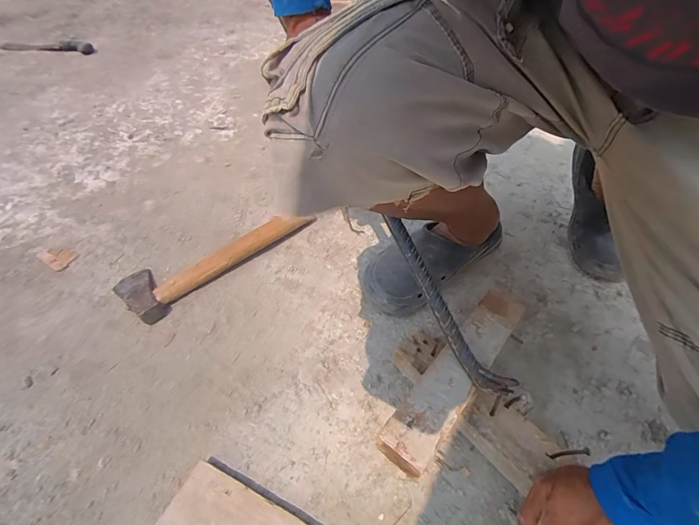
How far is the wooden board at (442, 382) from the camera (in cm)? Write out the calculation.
Opposite edges: (504, 292), (393, 464)
Real size ~ 24.1 cm
Size in the image = sqrt((504 - 393)**2 + (464 - 292)**2) = 205 px
Focal length ~ 360 px
Depth = focal length * real size / size in the image = 360 * 24.1 / 205 = 42.3 cm
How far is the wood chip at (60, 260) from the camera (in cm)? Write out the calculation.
Opposite edges: (37, 257), (78, 254)
Real size ~ 7.3 cm
Size in the image = sqrt((78 - 37)**2 + (257 - 254)**2) = 41 px
Depth = focal length * real size / size in the image = 360 * 7.3 / 41 = 64.1 cm
